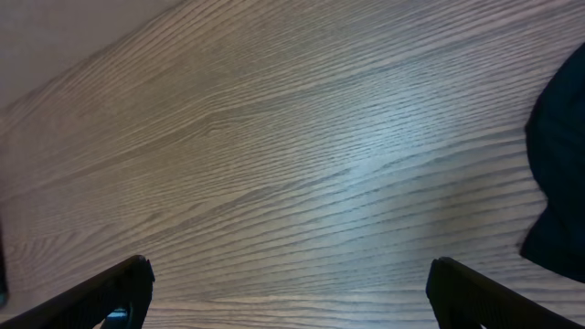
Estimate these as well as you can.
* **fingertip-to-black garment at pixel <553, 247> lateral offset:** 20.6 cm to the right
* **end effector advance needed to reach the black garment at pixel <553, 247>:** 11.2 cm
